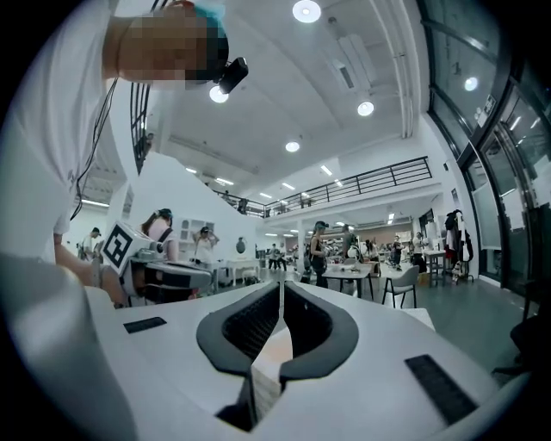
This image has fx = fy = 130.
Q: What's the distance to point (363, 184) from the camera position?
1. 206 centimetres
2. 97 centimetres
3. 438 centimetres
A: 3
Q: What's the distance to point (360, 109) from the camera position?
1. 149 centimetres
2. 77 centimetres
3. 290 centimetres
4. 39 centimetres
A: 3
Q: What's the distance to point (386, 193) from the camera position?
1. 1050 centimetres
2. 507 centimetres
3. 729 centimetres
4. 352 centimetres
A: 4
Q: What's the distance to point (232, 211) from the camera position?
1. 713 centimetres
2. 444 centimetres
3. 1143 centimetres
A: 2
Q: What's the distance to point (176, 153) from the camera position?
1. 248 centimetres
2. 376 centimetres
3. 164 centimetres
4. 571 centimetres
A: 4
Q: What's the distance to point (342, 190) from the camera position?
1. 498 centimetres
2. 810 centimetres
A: 1
